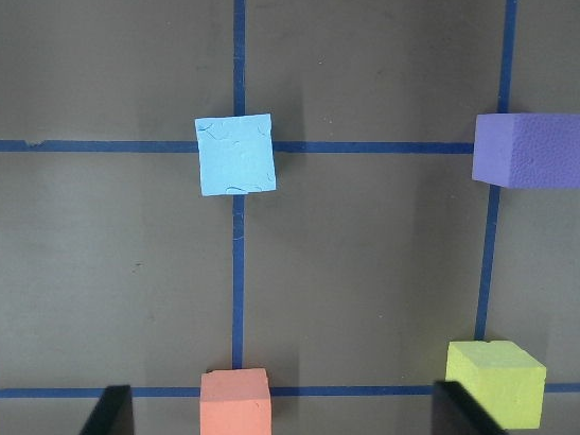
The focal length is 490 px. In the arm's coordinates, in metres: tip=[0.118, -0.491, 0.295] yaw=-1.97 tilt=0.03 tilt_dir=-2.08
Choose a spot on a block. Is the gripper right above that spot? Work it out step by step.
Block: at (234, 396)
Spot straight below the gripper: (247, 242)
Gap right in the picture ≈ -0.015 m
Gap up in the picture ≈ -0.127 m
Picture right, in the arm's axes = (cos(yaw), sin(yaw)) = (cos(-1.97), sin(-1.97)) = (-0.389, -0.921)
Picture up, in the arm's axes = (-sin(yaw), cos(yaw)) = (0.921, -0.389)
Move = gap right × picture right + gap up × picture up = -0.015 × (-0.389, -0.921) + (-0.127) × (0.921, -0.389) = (-0.111, 0.063) m
New position = tip + move = (0.118, -0.491) + (-0.111, 0.063) = (0.007, -0.428) m
Distance to move = √((-0.111)² + 0.063²) = 0.128 m
Lined up (within 0.02 m)? 0.128 ≥ 0.02, so no
